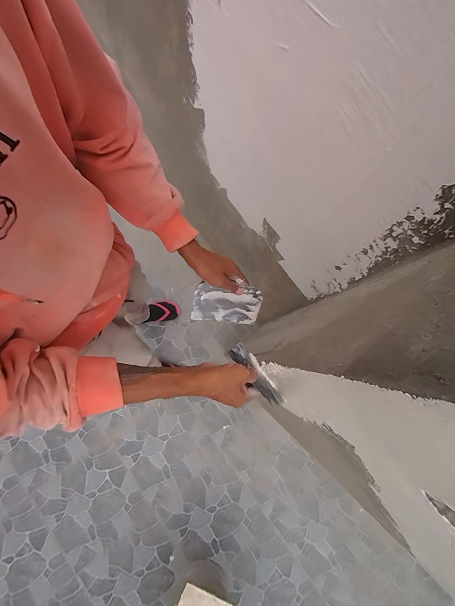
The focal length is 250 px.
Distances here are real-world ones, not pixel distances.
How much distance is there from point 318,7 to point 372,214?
245 millimetres

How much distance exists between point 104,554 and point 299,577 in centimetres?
87.2

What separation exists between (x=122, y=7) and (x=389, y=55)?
0.63 metres

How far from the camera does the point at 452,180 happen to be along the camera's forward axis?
27.3 cm

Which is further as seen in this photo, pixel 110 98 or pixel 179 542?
pixel 179 542

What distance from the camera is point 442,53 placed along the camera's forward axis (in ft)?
0.73

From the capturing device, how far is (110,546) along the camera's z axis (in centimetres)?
112.5

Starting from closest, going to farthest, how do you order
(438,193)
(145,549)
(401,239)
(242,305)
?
(438,193) → (401,239) → (242,305) → (145,549)

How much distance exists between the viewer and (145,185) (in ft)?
1.26

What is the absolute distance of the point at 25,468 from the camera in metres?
1.16

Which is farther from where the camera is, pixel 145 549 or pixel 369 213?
pixel 145 549

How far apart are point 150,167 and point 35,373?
321 mm

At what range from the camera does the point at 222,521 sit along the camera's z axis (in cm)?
117.5

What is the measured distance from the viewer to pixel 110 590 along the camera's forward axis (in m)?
1.09

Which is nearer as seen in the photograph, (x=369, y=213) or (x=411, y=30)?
(x=411, y=30)

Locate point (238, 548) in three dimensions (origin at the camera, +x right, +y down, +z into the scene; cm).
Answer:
(5.1, 111.8, 114.9)

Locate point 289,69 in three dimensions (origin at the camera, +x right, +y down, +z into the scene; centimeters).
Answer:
(8.5, -32.0, 34.7)

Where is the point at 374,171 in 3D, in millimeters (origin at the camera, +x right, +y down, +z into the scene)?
(196, -175, 338)

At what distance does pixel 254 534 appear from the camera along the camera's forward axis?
1.16 m

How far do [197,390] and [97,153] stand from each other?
356 millimetres

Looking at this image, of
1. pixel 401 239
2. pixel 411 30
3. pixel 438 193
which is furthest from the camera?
pixel 401 239

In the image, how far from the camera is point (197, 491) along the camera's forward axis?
3.865ft

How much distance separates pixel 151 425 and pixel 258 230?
3.456 ft
